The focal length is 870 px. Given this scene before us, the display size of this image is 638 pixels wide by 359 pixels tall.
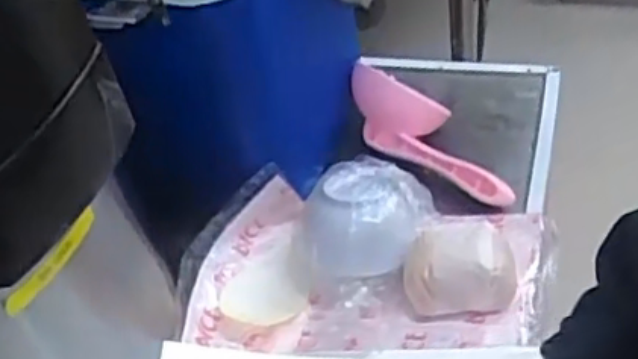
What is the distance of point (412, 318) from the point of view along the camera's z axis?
652mm

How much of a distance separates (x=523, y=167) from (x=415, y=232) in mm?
160

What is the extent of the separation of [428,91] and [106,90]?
44.1cm

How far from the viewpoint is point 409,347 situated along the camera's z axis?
0.632m

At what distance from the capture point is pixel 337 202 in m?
0.679

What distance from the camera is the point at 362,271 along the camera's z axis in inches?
26.35

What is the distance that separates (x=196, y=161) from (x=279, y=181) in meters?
0.082

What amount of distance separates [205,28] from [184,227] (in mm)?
235

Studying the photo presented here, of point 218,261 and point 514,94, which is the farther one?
point 514,94

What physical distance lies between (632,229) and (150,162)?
0.442 m

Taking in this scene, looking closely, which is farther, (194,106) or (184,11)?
(194,106)

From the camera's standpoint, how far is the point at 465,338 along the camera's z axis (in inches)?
24.71

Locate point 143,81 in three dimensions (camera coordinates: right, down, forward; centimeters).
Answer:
(-12.7, -7.1, 66.1)

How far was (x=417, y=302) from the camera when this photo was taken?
25.45 inches

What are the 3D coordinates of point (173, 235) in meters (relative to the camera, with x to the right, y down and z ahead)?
(-0.132, 0.052, 0.813)

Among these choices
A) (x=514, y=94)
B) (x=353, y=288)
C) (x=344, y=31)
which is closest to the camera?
(x=353, y=288)

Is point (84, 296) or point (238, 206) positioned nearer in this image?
point (84, 296)

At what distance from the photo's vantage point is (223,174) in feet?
2.635

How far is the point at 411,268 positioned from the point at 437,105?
0.760 feet

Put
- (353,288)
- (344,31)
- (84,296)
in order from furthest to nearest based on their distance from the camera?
(344,31) → (353,288) → (84,296)

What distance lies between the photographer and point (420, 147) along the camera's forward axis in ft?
2.543

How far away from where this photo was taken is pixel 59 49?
0.449 metres

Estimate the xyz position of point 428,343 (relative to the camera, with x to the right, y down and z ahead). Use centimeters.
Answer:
(8.1, 12.1, 63.5)
